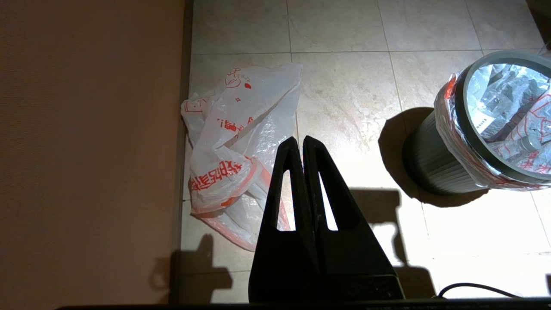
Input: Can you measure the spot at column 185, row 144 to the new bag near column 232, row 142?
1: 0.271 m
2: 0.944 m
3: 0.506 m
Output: 1
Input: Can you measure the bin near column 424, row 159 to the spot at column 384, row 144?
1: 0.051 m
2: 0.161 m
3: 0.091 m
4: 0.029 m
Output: 2
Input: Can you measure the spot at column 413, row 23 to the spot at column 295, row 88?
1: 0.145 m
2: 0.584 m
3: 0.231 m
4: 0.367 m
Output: 2
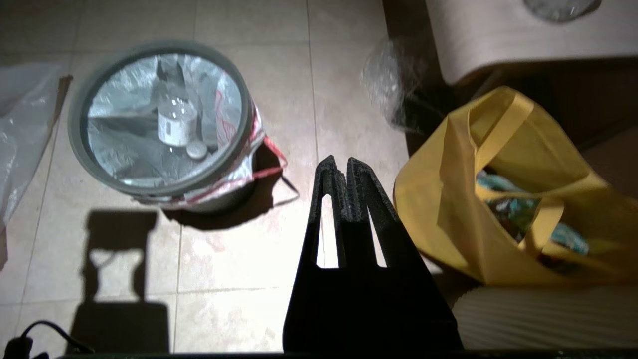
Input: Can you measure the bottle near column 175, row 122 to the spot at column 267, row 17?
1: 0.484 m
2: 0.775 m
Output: 1
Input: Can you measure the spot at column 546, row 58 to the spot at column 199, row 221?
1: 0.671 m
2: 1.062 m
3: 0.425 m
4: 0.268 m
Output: 1
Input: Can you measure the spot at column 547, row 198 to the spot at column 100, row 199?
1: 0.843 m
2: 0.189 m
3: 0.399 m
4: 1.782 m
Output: 1
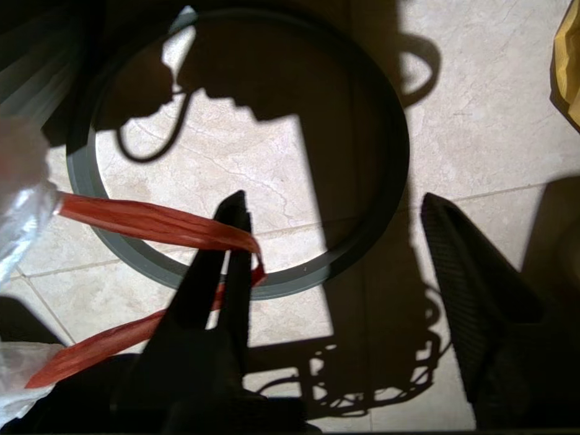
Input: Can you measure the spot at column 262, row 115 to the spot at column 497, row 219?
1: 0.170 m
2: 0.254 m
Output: 2
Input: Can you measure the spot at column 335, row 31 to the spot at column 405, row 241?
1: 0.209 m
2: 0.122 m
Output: 1
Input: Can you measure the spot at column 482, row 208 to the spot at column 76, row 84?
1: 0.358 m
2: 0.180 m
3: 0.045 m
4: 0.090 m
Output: 1
